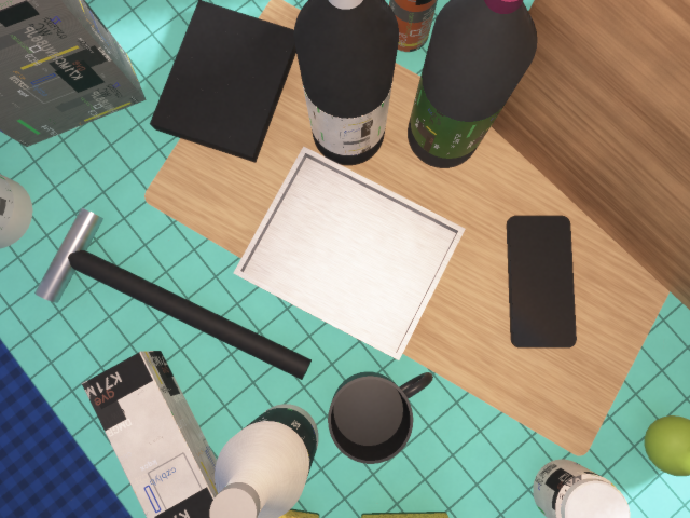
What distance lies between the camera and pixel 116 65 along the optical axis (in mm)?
651

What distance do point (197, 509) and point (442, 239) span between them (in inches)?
15.55

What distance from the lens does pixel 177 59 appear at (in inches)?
28.49

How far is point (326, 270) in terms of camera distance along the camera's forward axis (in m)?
0.707

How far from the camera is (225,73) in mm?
721

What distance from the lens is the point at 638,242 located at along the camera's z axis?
66.8cm

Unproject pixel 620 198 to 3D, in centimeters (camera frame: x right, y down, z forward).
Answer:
(28.9, -6.4, 62.6)

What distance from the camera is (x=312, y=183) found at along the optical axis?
72.1 centimetres

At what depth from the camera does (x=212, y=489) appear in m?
0.621

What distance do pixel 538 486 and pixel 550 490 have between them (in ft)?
0.118

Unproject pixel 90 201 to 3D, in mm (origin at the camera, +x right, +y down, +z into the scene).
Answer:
(-305, -69, 726)

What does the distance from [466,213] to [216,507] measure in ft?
1.490

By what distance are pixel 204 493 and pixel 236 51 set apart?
0.499 metres

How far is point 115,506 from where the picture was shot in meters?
1.476

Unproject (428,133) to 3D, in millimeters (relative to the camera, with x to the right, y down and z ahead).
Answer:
(89, -133, 636)

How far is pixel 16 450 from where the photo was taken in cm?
149.7
